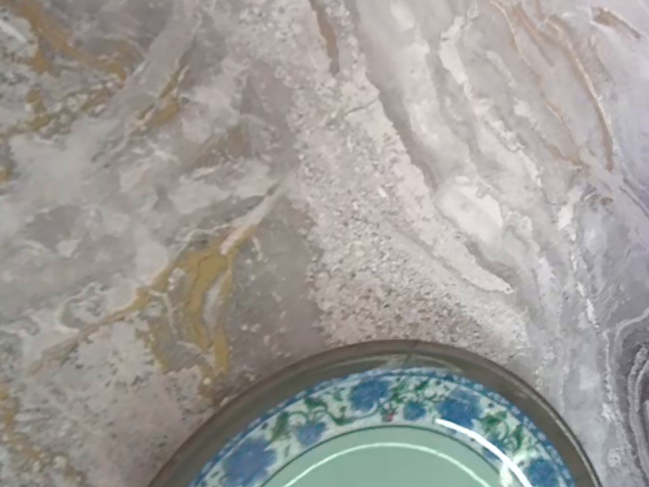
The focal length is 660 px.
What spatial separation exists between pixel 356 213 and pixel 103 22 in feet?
0.236

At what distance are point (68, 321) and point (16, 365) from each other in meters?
0.013

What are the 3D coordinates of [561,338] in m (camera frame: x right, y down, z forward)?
(0.079, 0.029, 0.207)

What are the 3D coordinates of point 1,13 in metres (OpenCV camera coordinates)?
(-0.067, -0.044, 0.169)

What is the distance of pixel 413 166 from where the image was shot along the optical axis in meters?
0.199

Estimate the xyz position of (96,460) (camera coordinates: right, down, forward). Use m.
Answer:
(-0.050, 0.047, 0.156)

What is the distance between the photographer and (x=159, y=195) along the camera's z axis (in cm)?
17.2

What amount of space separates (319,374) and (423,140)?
0.253 ft

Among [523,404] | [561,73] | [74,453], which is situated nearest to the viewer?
[74,453]

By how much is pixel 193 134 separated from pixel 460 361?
8.6 cm

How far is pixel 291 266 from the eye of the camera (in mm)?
180

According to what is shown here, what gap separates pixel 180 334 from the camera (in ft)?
0.550

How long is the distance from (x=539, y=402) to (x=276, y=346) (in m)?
0.076

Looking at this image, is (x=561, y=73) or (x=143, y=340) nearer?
(x=143, y=340)

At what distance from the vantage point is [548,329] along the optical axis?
20.6 centimetres

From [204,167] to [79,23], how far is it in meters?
0.038

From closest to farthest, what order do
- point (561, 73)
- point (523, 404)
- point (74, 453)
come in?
1. point (74, 453)
2. point (523, 404)
3. point (561, 73)

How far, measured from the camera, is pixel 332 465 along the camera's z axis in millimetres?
171

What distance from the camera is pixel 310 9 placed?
0.196 m

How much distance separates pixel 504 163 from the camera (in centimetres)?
21.0

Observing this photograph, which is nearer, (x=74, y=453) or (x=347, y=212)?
(x=74, y=453)

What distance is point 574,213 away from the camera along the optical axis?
0.712 ft
